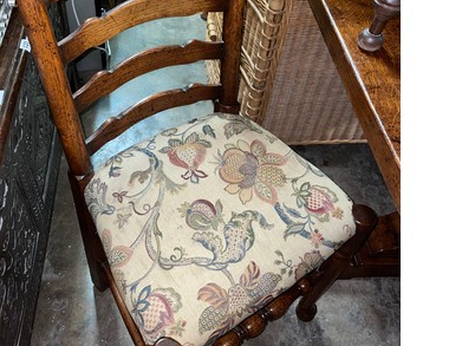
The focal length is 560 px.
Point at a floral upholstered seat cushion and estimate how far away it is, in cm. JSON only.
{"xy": [213, 224], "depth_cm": 107.8}
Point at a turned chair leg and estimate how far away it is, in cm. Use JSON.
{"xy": [338, 261], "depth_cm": 116.2}
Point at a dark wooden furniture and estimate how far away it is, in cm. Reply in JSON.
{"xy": [4, 243], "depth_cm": 108.2}
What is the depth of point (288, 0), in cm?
134.9
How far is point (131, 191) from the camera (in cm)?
111.6
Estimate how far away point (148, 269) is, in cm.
102.3
